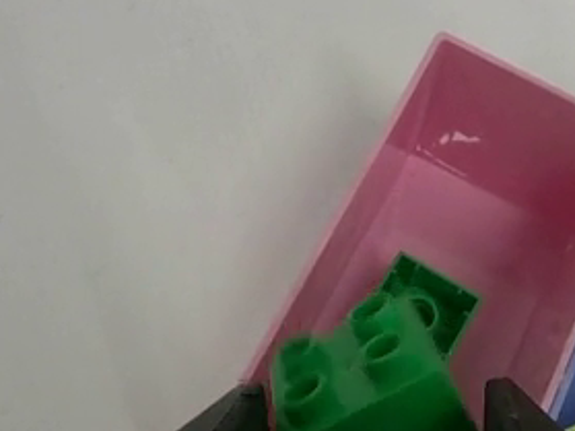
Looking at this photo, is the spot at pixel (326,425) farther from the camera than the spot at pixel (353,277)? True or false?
false
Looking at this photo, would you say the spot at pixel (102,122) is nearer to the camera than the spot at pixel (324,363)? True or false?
false
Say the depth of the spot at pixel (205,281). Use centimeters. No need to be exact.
29cm
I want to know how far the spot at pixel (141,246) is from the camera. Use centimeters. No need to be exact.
29cm
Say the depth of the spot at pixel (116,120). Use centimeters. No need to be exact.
32cm
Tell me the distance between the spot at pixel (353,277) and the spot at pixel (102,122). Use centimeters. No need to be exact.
11cm
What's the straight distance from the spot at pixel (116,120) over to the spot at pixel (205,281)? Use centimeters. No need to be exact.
7cm
